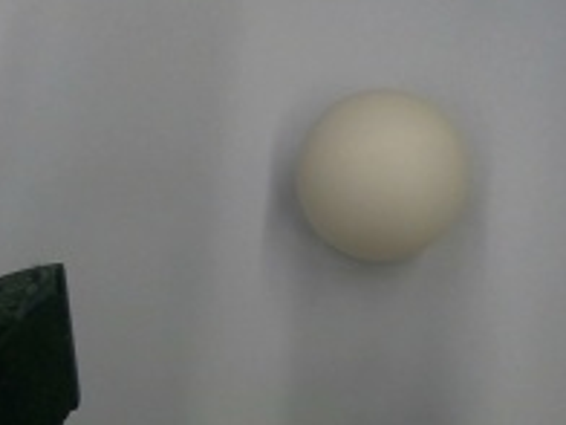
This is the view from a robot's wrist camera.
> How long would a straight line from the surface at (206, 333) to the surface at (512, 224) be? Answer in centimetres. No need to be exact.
9 centimetres
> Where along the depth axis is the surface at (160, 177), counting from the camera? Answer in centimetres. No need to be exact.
18 centimetres
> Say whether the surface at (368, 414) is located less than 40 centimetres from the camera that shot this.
yes
